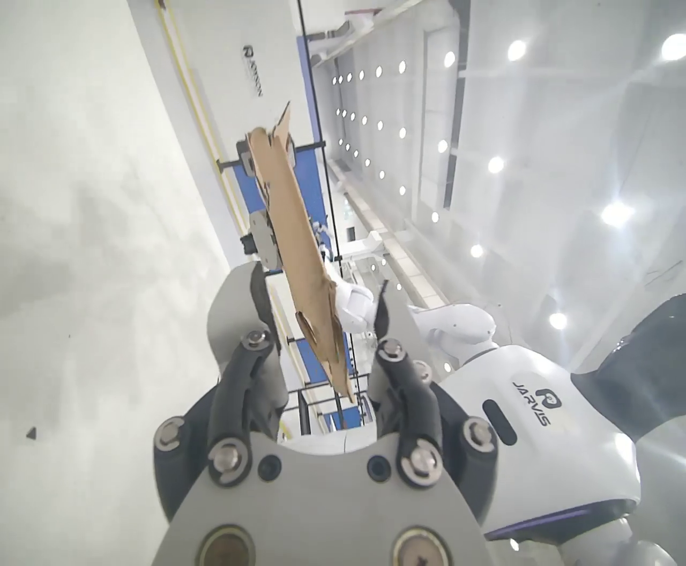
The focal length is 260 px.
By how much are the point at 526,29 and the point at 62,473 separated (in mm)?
5430

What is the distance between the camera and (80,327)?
212 mm

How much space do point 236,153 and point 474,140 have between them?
4126mm

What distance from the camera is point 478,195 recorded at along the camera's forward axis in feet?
15.19

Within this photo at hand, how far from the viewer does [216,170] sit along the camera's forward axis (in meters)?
2.75

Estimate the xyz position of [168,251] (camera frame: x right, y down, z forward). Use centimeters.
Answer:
(-24.4, -5.7, 38.5)

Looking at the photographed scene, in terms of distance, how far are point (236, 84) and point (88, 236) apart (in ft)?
9.26

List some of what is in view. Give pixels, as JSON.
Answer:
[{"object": "carton", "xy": [290, 226]}]

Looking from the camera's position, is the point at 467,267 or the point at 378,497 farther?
the point at 467,267

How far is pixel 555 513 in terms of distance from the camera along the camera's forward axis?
29.6 centimetres

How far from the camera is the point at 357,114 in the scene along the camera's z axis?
7107mm

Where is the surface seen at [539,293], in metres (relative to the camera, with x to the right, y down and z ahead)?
(3.455, 0.094, 4.027)

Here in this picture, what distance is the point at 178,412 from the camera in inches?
13.11

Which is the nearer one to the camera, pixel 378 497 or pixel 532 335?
pixel 378 497

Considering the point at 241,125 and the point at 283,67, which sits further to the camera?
the point at 241,125

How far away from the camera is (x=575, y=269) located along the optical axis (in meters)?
3.46

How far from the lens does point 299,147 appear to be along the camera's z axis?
2634 millimetres

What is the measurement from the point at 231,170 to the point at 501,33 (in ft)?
14.30
